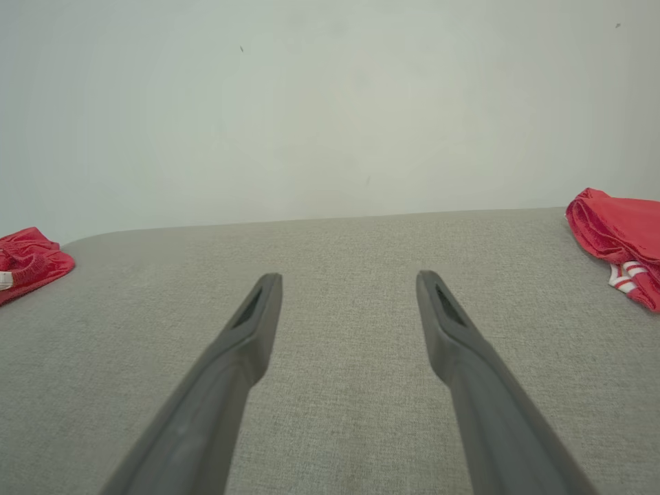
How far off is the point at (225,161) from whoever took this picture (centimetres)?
approx. 69.9 cm

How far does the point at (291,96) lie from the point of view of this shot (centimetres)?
approx. 60.9 cm

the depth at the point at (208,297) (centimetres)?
approx. 34.1 cm

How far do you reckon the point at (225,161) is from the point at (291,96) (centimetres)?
approx. 19.0 cm

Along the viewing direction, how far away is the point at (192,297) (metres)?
approx. 0.347 m

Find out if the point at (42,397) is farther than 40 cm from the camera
no

